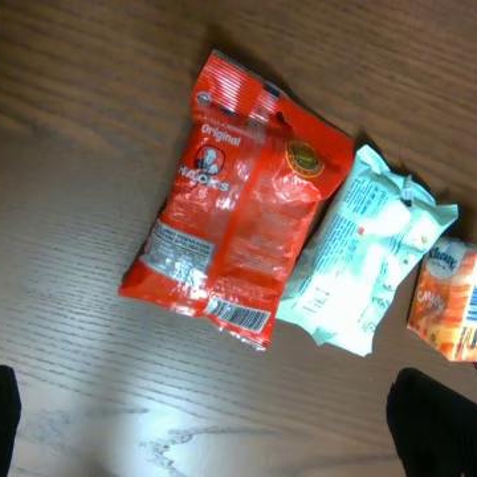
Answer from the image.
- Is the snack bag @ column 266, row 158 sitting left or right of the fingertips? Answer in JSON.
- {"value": "right"}
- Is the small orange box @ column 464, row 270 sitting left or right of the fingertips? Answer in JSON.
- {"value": "right"}
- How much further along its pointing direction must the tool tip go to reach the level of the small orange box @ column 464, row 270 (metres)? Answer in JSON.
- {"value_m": 0.165}
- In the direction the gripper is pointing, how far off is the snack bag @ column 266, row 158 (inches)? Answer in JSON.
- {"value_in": 7.2}
